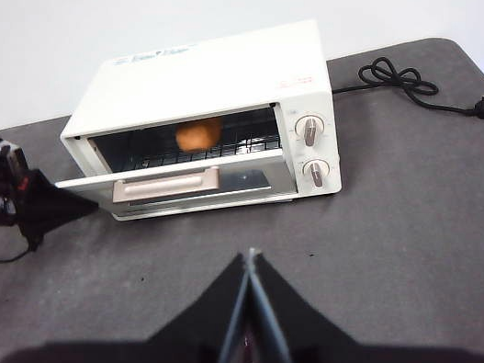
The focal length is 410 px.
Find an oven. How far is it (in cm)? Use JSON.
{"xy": [208, 64], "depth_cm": 60.4}
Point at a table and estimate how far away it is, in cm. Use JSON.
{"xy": [411, 240], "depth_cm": 55.7}
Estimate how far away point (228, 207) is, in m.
0.67
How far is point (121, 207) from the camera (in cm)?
64.1
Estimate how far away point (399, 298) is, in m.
0.50
